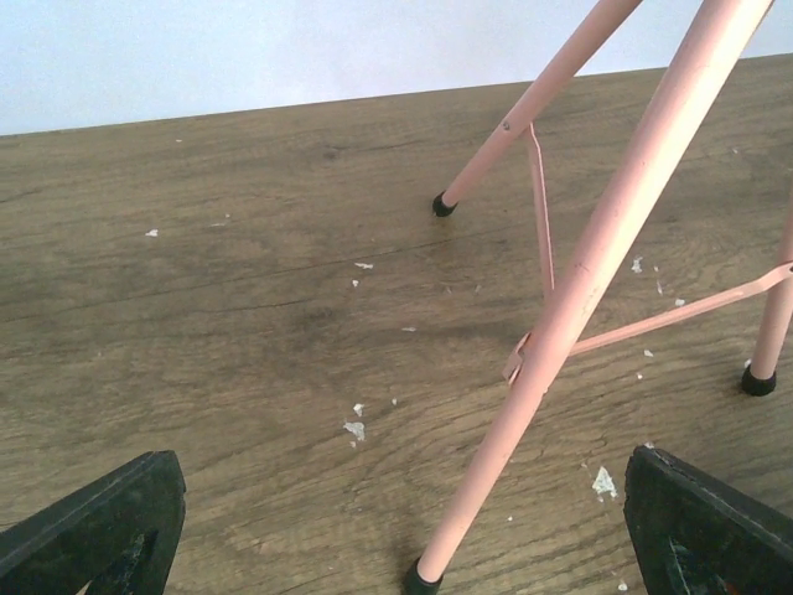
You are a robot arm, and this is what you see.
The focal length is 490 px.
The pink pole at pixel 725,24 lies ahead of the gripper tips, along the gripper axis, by 7.2 cm.
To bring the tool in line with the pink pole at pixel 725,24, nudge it right.
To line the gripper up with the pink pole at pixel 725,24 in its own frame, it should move 8.4 cm to the right and 8.4 cm up.
